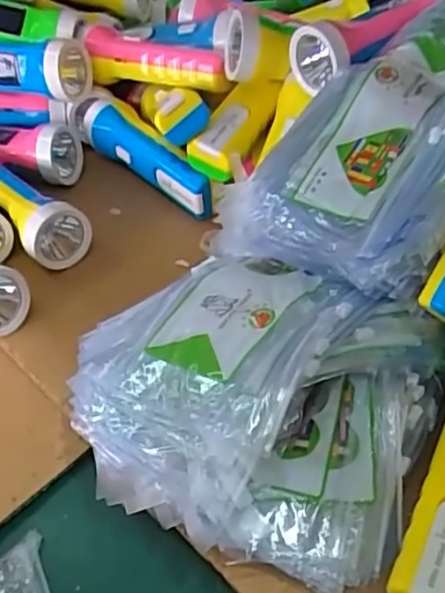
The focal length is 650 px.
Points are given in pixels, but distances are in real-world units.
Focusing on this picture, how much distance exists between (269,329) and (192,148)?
23.4cm

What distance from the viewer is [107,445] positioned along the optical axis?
1.287 feet

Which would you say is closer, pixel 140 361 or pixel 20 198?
pixel 140 361

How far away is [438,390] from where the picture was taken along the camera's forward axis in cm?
41.3

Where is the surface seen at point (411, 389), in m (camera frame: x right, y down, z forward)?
(0.118, 0.057, 0.392)

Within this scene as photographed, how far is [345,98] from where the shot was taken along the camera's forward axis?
1.548ft

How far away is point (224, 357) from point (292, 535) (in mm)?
112

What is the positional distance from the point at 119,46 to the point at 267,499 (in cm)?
47.8

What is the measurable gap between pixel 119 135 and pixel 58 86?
0.075 m

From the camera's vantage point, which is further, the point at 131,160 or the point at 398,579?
the point at 131,160

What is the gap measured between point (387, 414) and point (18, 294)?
0.294 m

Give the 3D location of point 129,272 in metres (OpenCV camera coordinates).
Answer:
(-0.078, -0.019, 0.562)

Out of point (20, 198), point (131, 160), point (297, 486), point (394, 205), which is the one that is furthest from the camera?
point (131, 160)

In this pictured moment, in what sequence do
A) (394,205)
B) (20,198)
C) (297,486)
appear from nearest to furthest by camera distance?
1. (297,486)
2. (394,205)
3. (20,198)

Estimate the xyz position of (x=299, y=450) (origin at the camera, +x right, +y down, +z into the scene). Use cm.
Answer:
(4.5, 9.1, 37.5)

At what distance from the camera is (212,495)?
352 mm

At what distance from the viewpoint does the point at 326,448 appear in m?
0.374

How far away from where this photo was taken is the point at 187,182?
606mm

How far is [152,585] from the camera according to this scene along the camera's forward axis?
1.263 feet

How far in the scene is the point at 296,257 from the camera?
44.0 centimetres

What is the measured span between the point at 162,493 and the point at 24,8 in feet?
1.776

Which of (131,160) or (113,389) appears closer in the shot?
(113,389)

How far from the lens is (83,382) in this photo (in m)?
0.428
